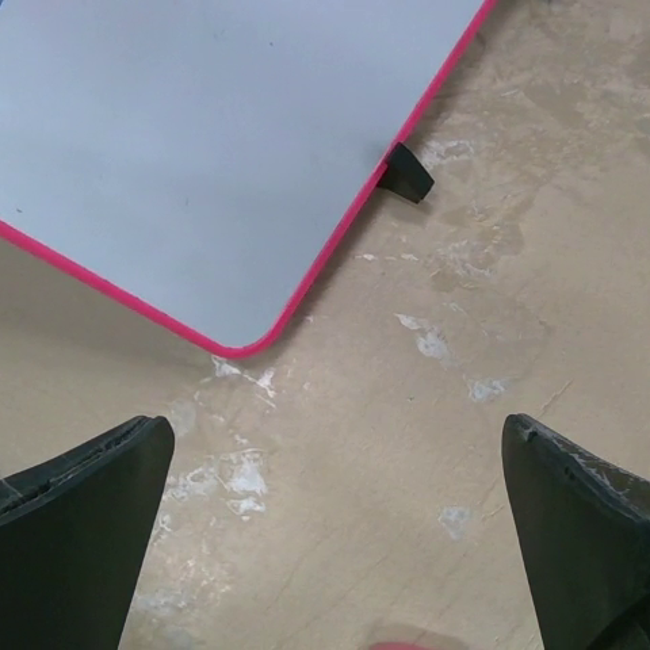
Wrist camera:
- Compute the lateral displacement of the pink-edged whiteboard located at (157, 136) from the center of the fingertips. (in cm)
- left by 7.9 cm
- Does the TCP fall short of the pink-edged whiteboard after 8 cm along its heading? Write 1 for yes and 0 for no.
- 1
